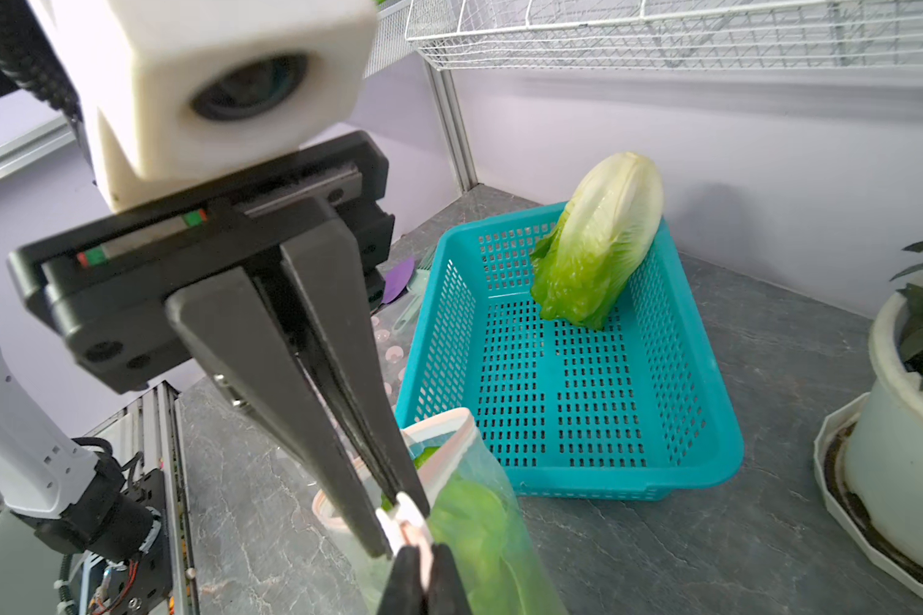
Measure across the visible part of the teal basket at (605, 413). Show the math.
Actual size ≈ 26.2 cm
Edge pixels: (413, 344), (713, 356)
Apparent size = √((713 − 413)² + (356 − 344)²) = 300 px
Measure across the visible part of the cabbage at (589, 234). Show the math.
Actual size ≈ 9.6 cm
Edge pixels: (560, 217), (639, 264)
Apparent size = √((639 − 560)² + (264 − 217)²) = 92 px
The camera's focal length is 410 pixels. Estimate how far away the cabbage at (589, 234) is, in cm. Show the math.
Distance from the camera = focal length × actual size / apparent size = 410 × 9.6 / 92 = 42.8 cm
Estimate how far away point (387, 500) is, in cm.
12.7
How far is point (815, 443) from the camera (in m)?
0.337
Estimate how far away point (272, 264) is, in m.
0.108
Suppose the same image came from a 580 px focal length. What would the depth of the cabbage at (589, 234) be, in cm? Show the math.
Distance from the camera = focal length × actual size / apparent size = 580 × 9.6 / 92 = 60.5 cm
